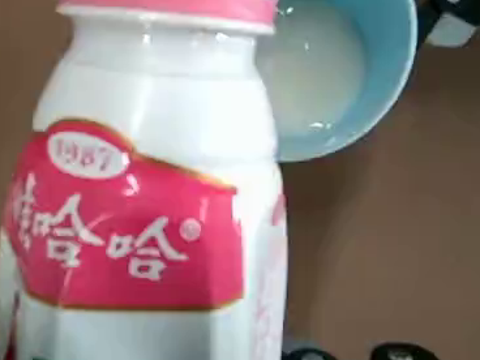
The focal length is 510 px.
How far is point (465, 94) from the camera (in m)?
0.216
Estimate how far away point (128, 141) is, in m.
0.076
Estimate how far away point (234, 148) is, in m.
0.080
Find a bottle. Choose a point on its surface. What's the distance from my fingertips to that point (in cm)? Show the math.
Where the fingertips would meet: pixel (143, 303), depth ≈ 15.6 cm
Bottle: pixel (144, 252), depth ≈ 7.5 cm
Ahead = object depth - fingertip depth = 7.5 - 15.6 = -8.1 cm
Right of the fingertips ≈ 0.4 cm
Down from the fingertips ≈ -3.4 cm
Total distance = √(ahead² + right² + down²) = √((-8.1)² + 0.4² + (-3.4)²) = 8.8 cm
